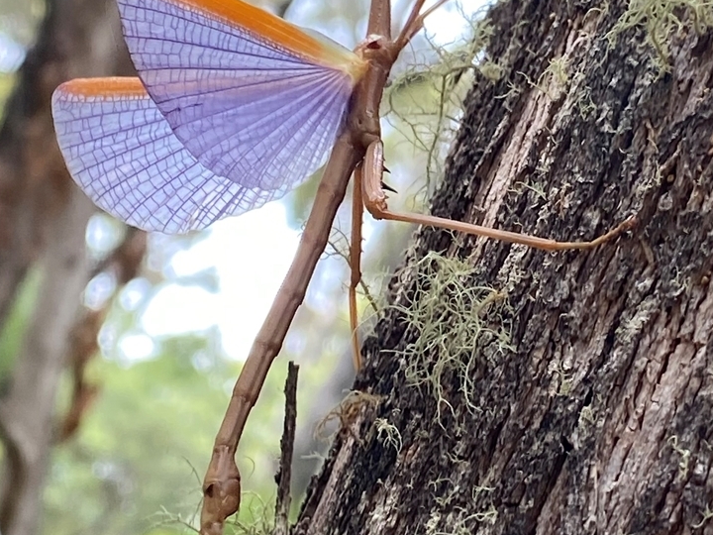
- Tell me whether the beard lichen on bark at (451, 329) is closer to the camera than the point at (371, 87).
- yes
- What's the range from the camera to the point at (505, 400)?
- 18.0 centimeters
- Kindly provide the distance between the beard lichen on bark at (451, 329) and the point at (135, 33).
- 7.5 centimeters
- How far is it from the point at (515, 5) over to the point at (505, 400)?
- 6.8 centimeters
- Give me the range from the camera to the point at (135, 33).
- 20.9 centimeters
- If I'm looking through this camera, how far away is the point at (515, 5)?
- 20.7 centimeters
